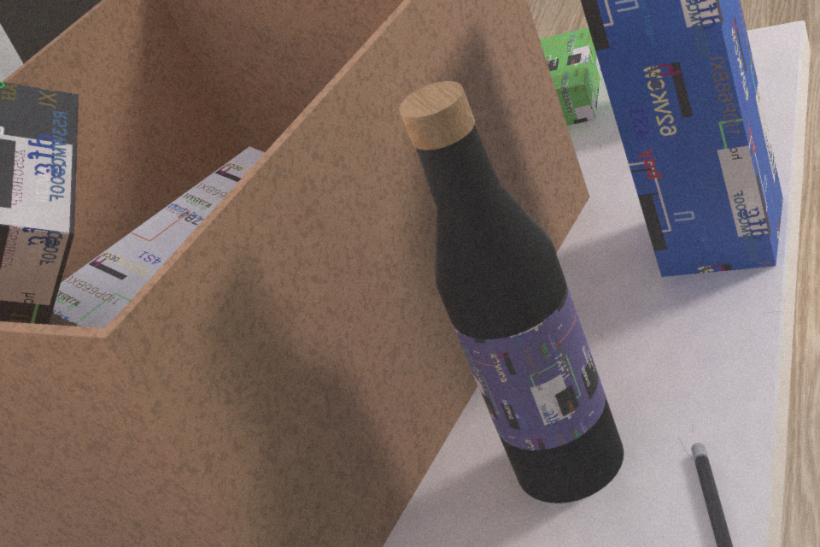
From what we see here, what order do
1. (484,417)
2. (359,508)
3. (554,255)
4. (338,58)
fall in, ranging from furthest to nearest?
(338,58), (484,417), (359,508), (554,255)

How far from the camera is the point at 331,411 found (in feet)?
2.07

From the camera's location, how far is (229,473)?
0.57 m

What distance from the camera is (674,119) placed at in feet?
2.30

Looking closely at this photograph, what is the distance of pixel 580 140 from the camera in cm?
94.4

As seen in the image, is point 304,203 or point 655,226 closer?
point 304,203

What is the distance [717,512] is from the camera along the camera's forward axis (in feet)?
1.98

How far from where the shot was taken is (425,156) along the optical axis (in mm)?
556

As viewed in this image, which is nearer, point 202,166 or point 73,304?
point 73,304

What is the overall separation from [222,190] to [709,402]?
1.228ft

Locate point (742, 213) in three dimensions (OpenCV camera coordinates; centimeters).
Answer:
(19.5, -3.5, 72.8)

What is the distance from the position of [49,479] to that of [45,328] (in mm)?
121

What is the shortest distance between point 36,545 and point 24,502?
0.142 feet

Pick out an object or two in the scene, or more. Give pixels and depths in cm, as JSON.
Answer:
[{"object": "bottle", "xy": [512, 310], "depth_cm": 58.1}]

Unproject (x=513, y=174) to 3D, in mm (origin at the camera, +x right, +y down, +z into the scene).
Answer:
(66, -62, 785)

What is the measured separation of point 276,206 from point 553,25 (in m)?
2.19

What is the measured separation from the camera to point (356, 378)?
2.128ft

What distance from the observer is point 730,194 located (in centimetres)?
72.3
